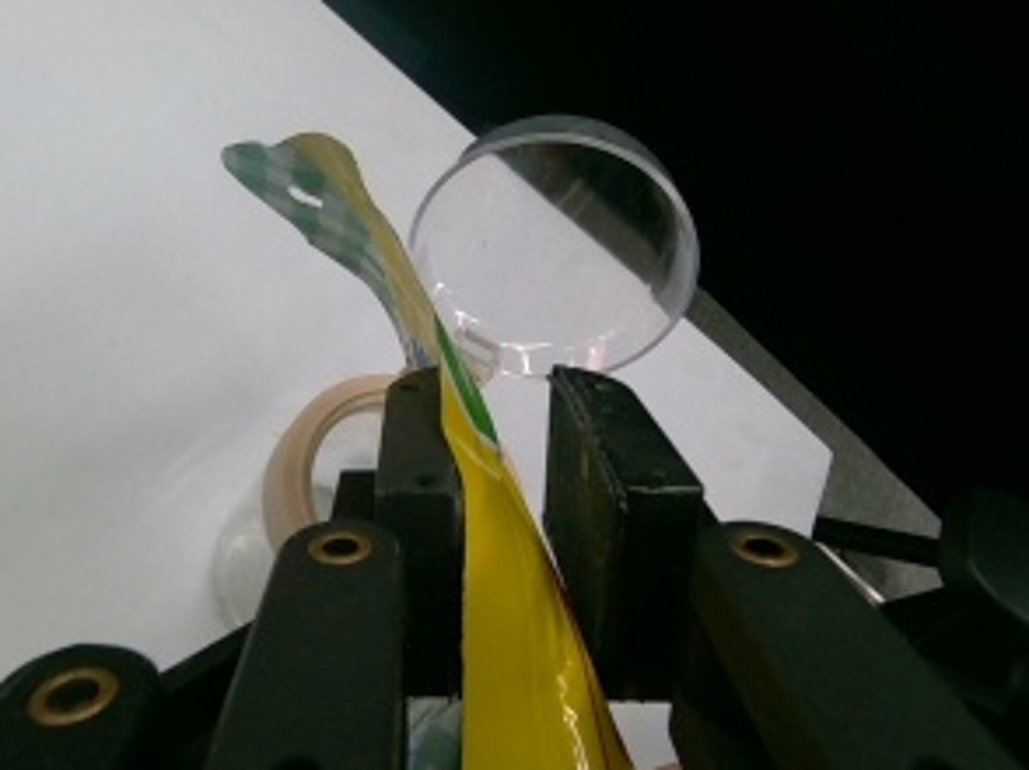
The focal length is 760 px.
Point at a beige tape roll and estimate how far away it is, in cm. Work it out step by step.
Location: (306, 460)
Opposite edges: (267, 534), (354, 379)
Size in pixels = √((354 − 267)² + (534 − 379)²) = 178 px
Real size ≈ 5.3 cm
Distance from the camera = focal length × real size ÷ size in pixels = 760 × 5.3 ÷ 178 = 22.6 cm
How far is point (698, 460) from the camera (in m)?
0.42
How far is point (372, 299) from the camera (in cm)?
36.8
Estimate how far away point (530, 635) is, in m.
0.08
